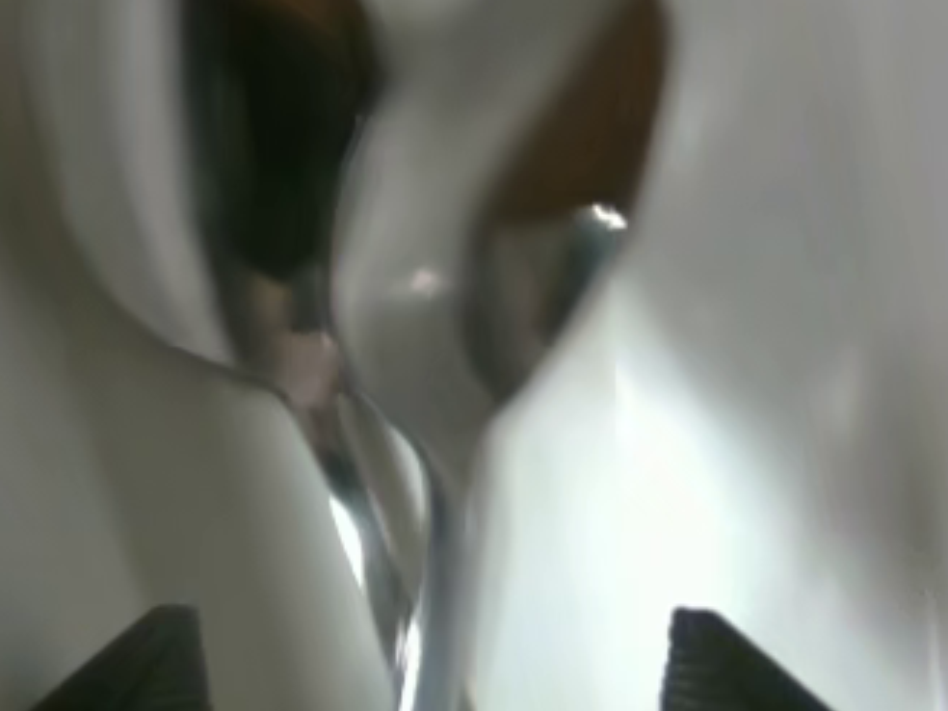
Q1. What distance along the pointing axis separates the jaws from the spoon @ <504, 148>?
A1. I'd say 1.6 inches.

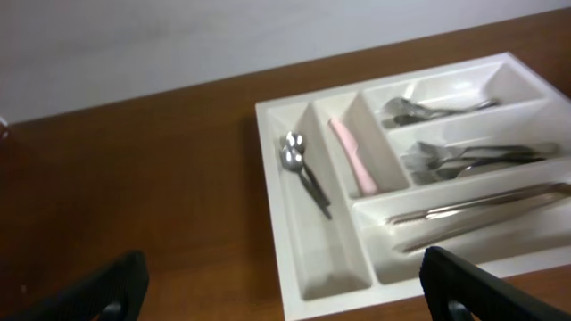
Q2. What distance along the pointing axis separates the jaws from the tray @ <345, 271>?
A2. I'd say 7.0 inches.

